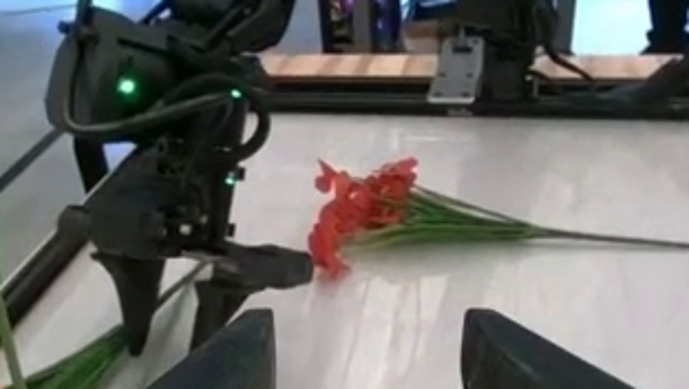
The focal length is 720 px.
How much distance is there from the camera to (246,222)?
2.100ft

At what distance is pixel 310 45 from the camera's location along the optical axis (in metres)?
3.165

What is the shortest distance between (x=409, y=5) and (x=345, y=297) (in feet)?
7.515

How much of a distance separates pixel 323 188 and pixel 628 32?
8.195 feet

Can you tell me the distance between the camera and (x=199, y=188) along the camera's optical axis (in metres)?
0.457

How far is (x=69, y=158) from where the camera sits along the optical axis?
2.459m

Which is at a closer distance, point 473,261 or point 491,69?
point 473,261

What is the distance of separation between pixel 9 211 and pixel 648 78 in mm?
1978

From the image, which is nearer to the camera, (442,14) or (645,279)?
(645,279)

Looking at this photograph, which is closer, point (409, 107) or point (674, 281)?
point (674, 281)

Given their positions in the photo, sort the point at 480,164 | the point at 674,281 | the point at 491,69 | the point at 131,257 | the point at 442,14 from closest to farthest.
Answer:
the point at 131,257 → the point at 674,281 → the point at 480,164 → the point at 491,69 → the point at 442,14

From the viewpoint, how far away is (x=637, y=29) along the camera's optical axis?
9.105 ft

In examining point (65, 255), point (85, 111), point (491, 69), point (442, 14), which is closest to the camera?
point (85, 111)

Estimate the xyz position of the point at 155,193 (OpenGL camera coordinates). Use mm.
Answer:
(-122, 1, -453)

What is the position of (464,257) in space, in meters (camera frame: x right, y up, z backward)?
(0.094, -0.050, -0.574)

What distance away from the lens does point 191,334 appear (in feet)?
1.595

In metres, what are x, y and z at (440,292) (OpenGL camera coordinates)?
(0.071, -0.074, -0.541)

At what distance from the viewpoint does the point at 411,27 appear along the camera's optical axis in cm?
251.3

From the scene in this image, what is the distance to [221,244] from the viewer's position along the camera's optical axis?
0.475 meters

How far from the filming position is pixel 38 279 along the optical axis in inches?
22.43

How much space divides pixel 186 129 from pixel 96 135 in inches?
2.31

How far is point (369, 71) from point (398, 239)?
0.377 metres

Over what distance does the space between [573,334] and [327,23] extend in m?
2.322
